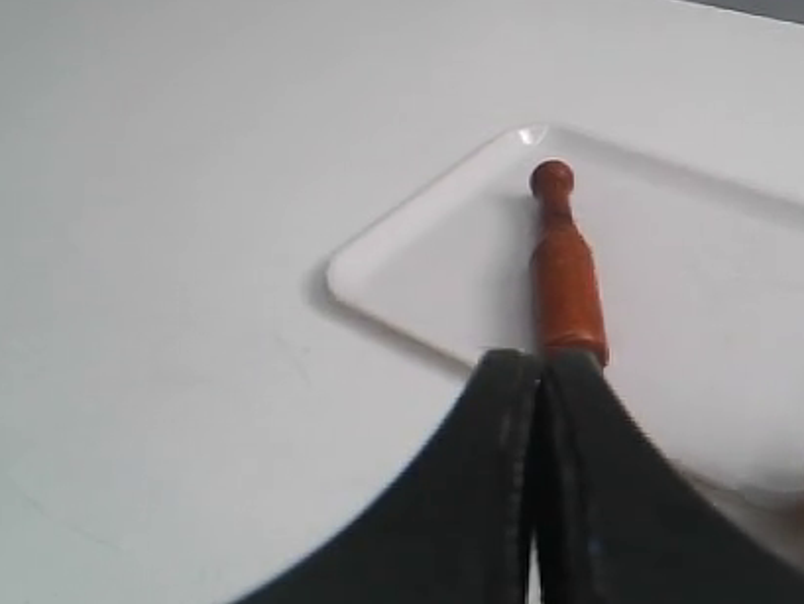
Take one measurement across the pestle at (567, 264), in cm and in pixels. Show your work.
True size ≈ 2.9 cm
Opposite edges: (531, 270), (593, 261)
Apparent size = √((593 - 531)² + (270 - 261)²) = 63 px
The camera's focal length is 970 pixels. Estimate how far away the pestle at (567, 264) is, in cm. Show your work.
Depth = focal length × true size / apparent size = 970 × 2.9 / 63 = 44.7 cm
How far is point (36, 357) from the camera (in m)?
0.45
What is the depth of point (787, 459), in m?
0.39
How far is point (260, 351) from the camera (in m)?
0.45
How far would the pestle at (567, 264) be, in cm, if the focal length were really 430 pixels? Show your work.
Depth = focal length × true size / apparent size = 430 × 2.9 / 63 = 19.8 cm
